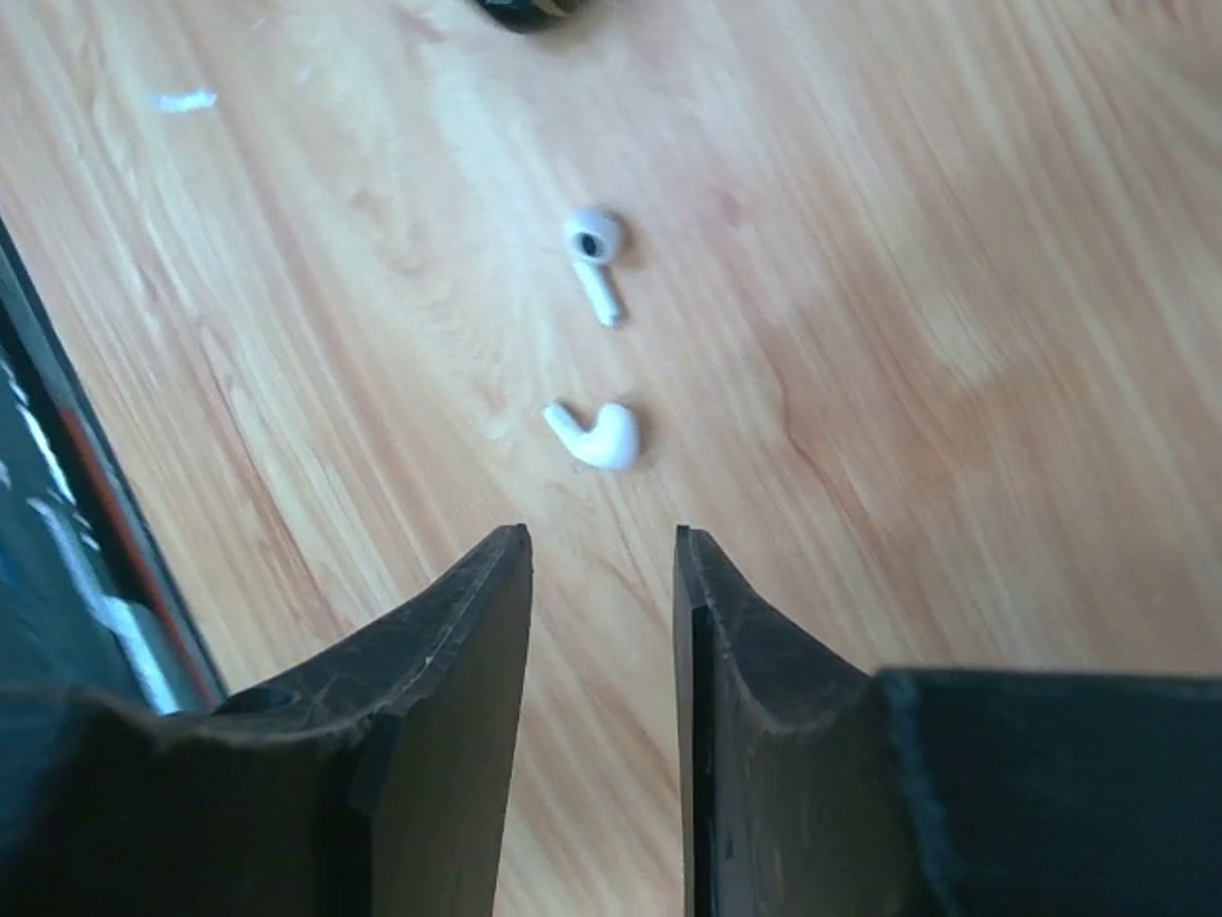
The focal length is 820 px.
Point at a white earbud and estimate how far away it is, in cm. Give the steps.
Location: (600, 447)
Edges: (555, 434), (637, 437)
Span in the image = √((637 - 555)² + (437 - 434)²) = 82 px
Physical span ≈ 2.4 cm
Depth = focal length · physical span / span in the image = 820 · 2.4 / 82 = 24.0 cm
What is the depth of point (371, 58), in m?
0.247
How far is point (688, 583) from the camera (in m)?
0.116
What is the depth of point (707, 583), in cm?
11.2
